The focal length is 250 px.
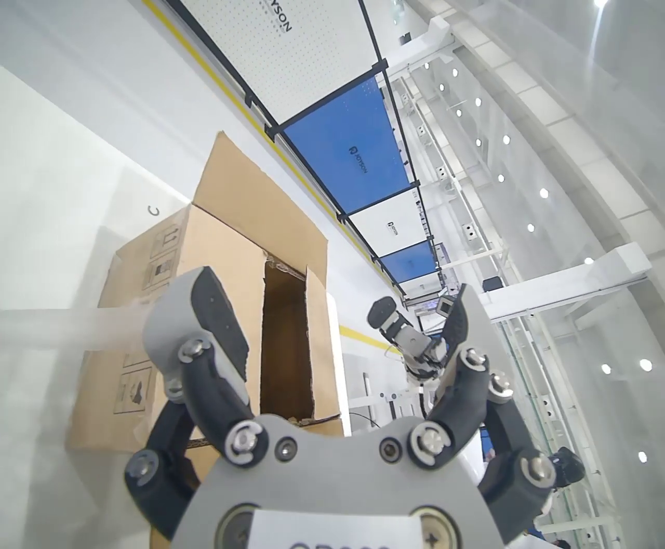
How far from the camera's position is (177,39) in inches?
60.35

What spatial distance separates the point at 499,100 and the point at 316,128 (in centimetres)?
552.1

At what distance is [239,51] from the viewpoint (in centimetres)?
178.4

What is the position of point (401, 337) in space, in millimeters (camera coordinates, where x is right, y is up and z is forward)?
(107, -104, 411)

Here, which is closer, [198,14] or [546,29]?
[198,14]

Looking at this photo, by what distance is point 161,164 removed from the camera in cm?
117.9

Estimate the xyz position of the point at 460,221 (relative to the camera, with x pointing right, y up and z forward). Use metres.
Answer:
(3.142, 1.379, 6.293)

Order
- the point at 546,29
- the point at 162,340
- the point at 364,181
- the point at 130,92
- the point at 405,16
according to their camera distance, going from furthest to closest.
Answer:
the point at 405,16
the point at 546,29
the point at 364,181
the point at 130,92
the point at 162,340

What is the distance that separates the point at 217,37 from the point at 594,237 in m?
6.447

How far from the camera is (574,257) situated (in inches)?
195.77

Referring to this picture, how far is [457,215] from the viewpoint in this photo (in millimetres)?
6319

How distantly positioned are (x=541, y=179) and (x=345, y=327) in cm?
558.2

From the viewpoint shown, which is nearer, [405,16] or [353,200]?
[353,200]

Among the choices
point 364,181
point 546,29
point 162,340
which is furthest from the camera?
point 546,29

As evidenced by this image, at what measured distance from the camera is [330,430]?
1.215 ft

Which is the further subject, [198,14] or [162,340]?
[198,14]

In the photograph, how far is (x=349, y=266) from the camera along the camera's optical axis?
344.9 centimetres

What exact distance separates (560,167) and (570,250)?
1751 mm

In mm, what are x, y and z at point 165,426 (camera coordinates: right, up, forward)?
(-54, -47, 75)

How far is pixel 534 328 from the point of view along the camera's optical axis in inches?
230.25

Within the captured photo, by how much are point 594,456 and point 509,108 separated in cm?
789.5

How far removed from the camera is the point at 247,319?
28.6 centimetres

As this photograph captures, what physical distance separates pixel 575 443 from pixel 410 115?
889.5cm
